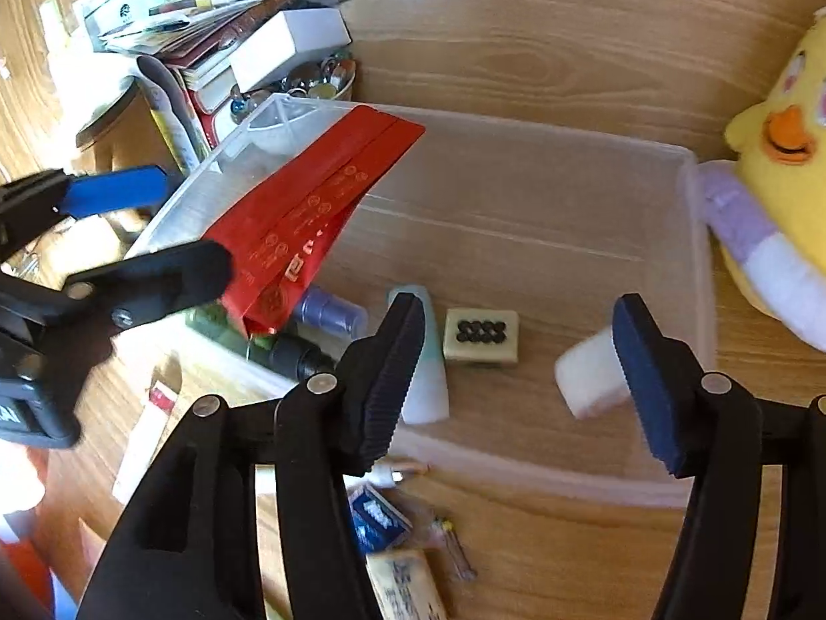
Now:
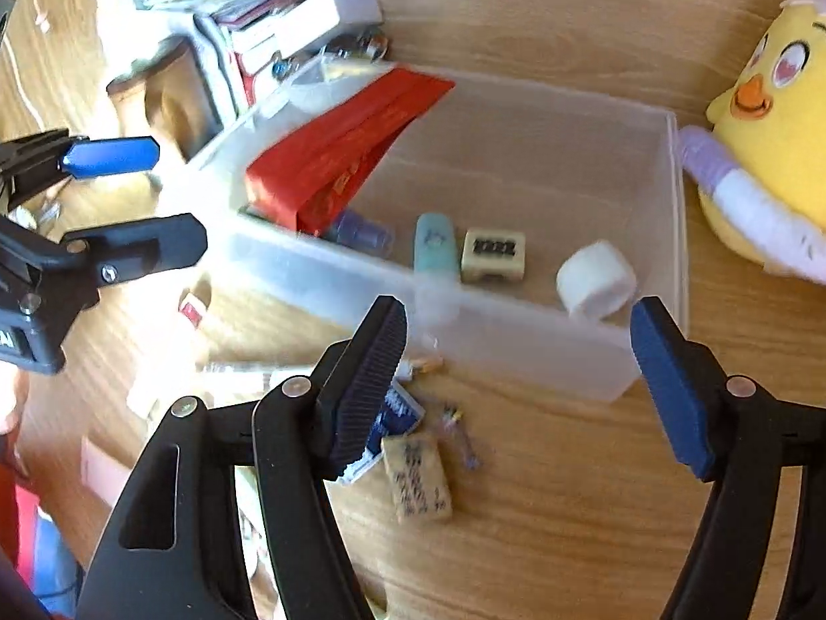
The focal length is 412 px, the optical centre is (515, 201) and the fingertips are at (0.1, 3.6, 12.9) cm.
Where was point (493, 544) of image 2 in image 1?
out of view
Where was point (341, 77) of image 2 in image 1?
[301, 116]
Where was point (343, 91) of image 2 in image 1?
[306, 131]
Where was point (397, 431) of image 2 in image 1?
[383, 546]
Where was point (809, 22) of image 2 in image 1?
out of view
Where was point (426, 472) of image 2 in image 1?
[417, 588]
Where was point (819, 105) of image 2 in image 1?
out of view
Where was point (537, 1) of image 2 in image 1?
[524, 10]
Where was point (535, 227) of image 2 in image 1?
[529, 300]
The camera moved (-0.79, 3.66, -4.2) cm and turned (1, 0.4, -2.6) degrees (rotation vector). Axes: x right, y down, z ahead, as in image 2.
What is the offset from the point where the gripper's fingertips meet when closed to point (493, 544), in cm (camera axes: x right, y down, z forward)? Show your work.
In image 1: out of view, so can't triangulate
Depth by eye ≈ 12.7 cm
Right of the camera ≈ -0.9 cm
Down from the camera ≈ 14.3 cm
From the fingertips = (right, down, depth) - fingertips = (-0.9, 14.3, 12.7) - (0.1, 3.6, 12.9) = (-1.0, 10.7, -0.2) cm
Is that point where the fingertips would close? no
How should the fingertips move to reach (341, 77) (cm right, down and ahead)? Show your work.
In image 1: (301, 116)
Lens distortion: too large to triangulate
Depth by eye ≈ 27.6 cm
Right of the camera ≈ -12.9 cm
Down from the camera ≈ -9.1 cm
From the fingertips = (right, down, depth) - fingertips = (-12.9, -9.1, 27.6) - (0.1, 3.6, 12.9) = (-13.0, -12.7, 14.7) cm
Is that point where the fingertips would close? no
